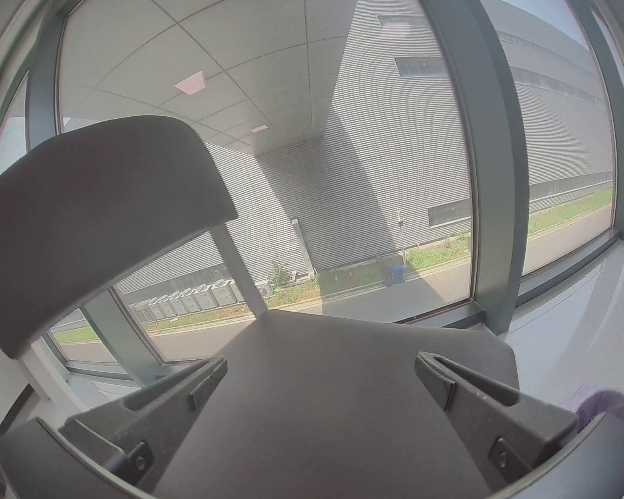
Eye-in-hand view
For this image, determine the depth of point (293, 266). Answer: Point (293, 266) appears at a camera distance of 24in.
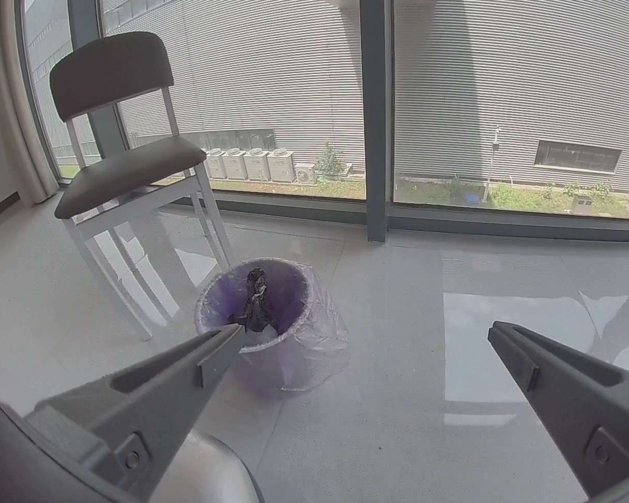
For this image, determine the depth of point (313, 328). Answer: Point (313, 328) appears at a camera distance of 18in.
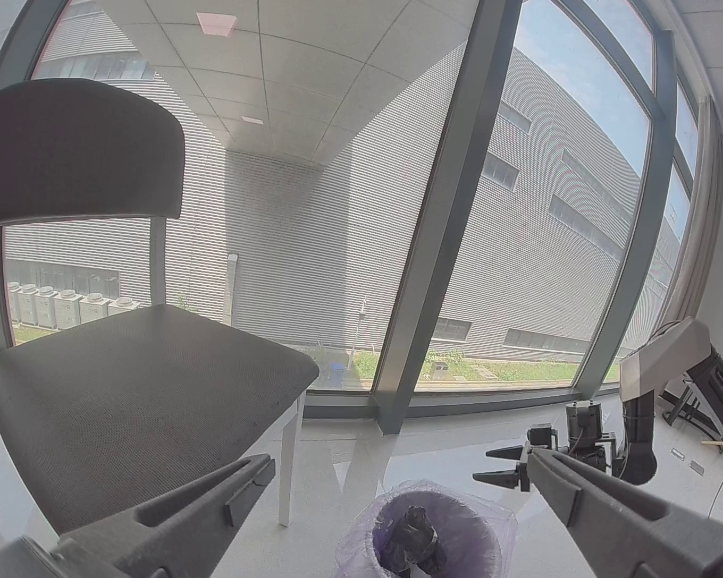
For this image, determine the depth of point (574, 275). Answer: Point (574, 275) appears at a camera distance of 45in.
